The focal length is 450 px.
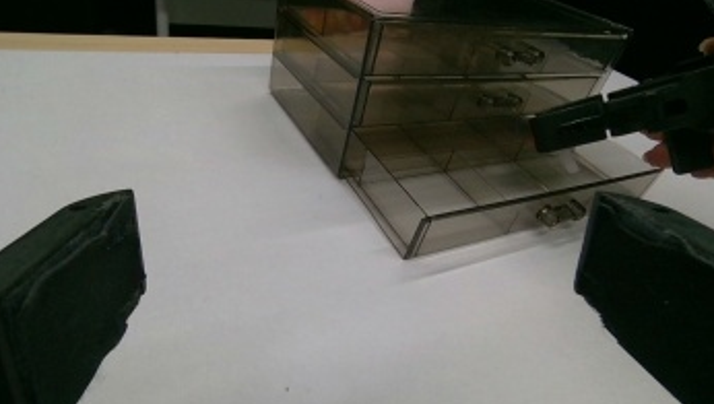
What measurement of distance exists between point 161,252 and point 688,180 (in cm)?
45.1

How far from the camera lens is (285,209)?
259 millimetres

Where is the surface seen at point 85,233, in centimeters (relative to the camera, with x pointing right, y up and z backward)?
(-4.3, -0.5, -6.9)

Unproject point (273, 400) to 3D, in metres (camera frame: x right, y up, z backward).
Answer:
(-0.032, -0.075, -0.167)

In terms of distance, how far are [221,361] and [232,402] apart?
0.059 ft

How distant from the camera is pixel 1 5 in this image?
1.237 metres

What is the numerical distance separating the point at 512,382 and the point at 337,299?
8.5cm

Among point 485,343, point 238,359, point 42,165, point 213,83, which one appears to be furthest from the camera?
point 213,83

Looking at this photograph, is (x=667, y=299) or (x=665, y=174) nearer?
(x=667, y=299)

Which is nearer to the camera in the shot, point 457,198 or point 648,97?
point 648,97

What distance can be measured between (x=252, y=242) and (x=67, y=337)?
0.551 ft

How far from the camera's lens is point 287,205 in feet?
0.861

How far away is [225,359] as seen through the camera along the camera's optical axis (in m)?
0.176

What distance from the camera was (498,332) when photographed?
8.71 inches

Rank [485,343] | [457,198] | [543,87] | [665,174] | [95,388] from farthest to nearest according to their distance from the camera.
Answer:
[665,174]
[543,87]
[457,198]
[485,343]
[95,388]

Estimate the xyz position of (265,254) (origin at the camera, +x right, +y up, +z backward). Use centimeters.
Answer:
(-4.7, -2.7, -22.6)

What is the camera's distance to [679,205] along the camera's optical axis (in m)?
0.380

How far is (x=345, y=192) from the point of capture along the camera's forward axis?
28.6 cm

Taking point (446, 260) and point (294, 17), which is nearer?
point (446, 260)

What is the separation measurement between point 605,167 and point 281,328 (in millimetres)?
302

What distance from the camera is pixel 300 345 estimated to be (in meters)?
0.189

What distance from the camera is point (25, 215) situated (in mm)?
208

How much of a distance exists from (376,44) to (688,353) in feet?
0.685
